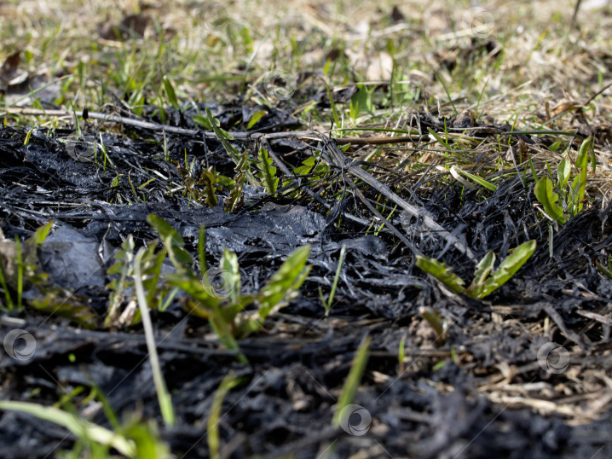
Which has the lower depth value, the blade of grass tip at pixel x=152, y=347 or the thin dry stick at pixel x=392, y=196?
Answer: The blade of grass tip.
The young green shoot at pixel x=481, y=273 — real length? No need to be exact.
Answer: 6 cm.
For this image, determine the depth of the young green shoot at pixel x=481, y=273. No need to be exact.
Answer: 41 cm.
